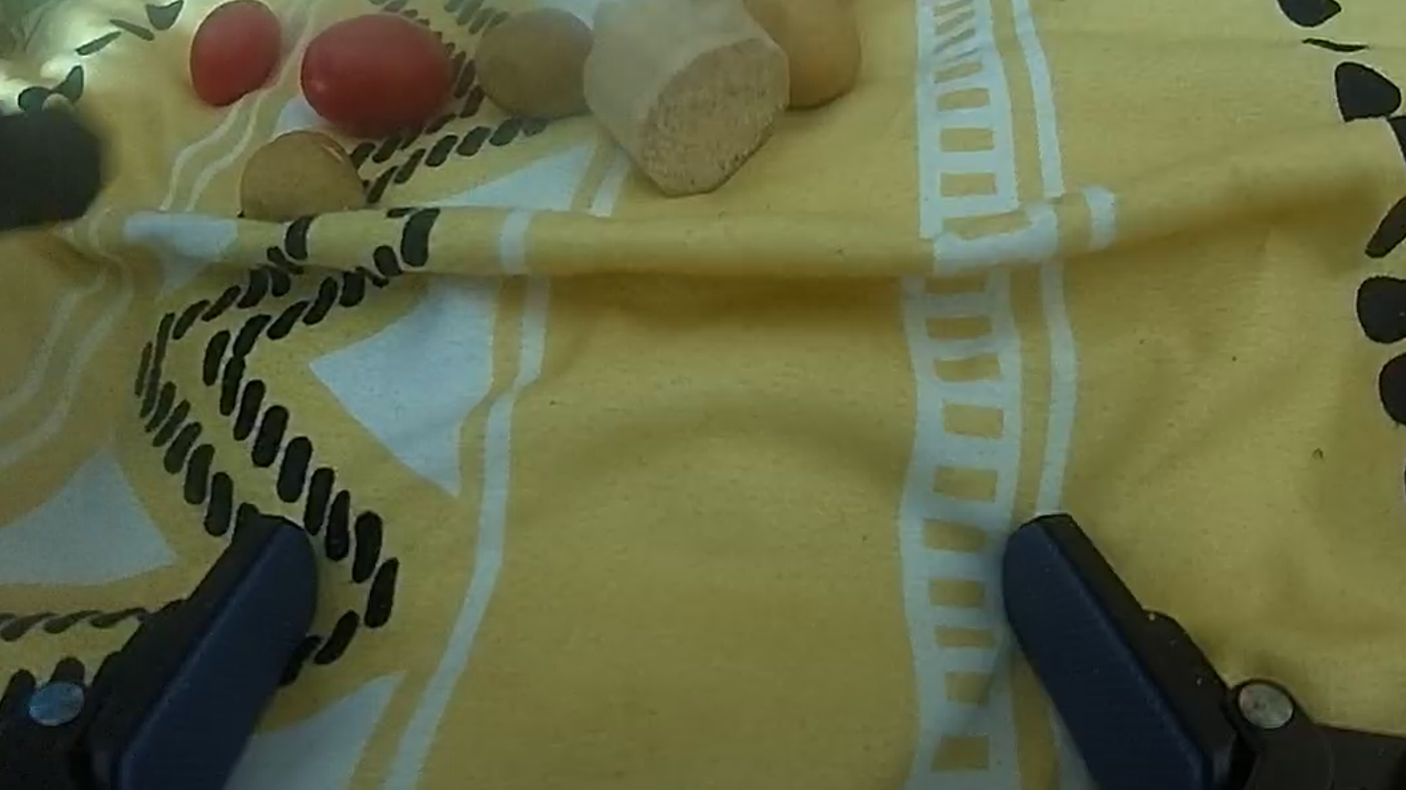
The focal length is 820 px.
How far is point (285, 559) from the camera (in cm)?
9.2
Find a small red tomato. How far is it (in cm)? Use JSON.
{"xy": [236, 51], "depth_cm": 18.2}
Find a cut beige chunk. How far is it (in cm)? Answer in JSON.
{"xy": [692, 101], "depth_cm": 12.8}
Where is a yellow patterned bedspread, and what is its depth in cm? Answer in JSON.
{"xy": [725, 500], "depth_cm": 10.1}
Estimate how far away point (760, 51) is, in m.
0.130
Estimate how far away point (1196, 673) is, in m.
0.064
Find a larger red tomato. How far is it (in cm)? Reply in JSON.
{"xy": [375, 71], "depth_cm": 15.5}
